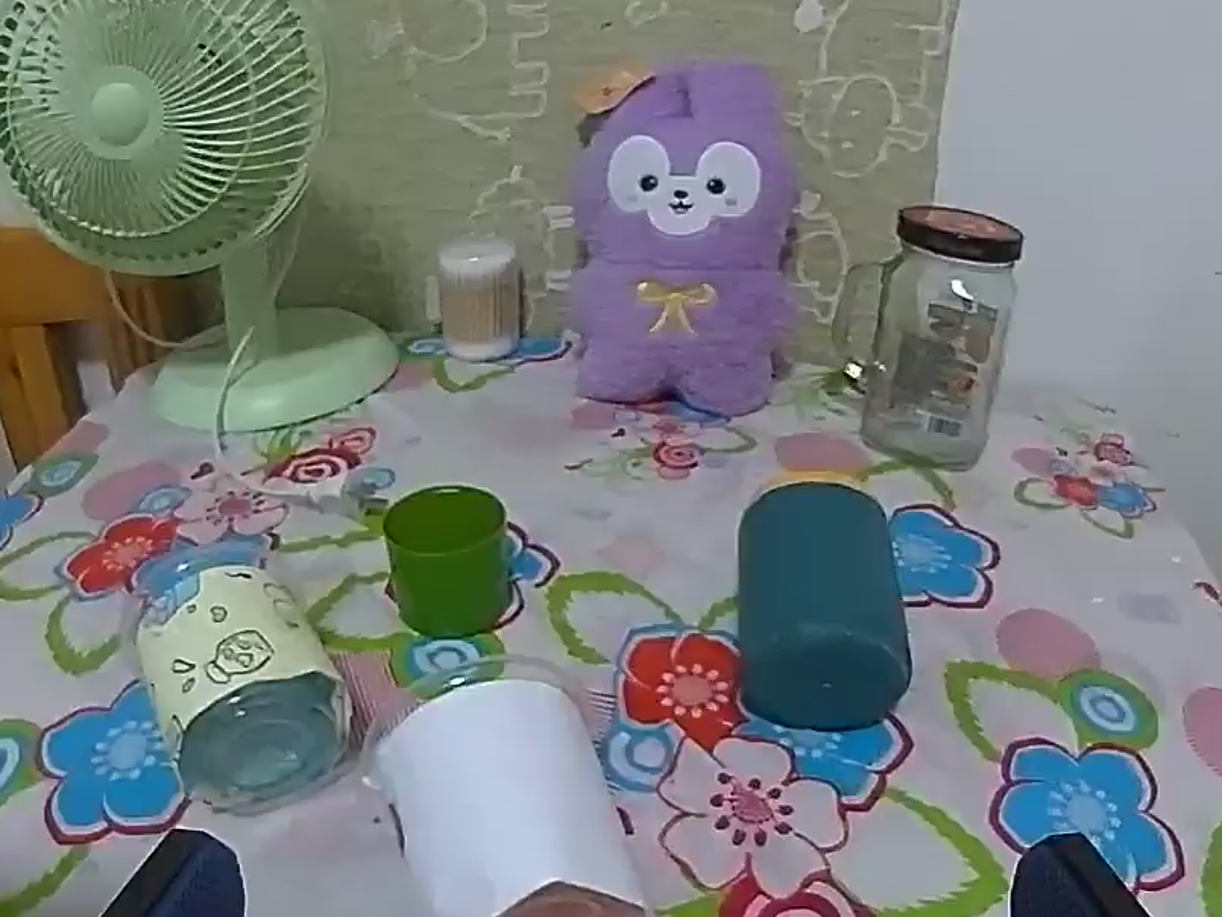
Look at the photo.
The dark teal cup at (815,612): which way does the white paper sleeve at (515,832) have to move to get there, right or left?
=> Right.
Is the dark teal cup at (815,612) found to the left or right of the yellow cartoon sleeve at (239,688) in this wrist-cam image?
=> Right.
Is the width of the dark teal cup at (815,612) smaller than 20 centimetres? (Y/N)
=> Y.
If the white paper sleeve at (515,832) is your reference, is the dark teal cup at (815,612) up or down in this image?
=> Up.
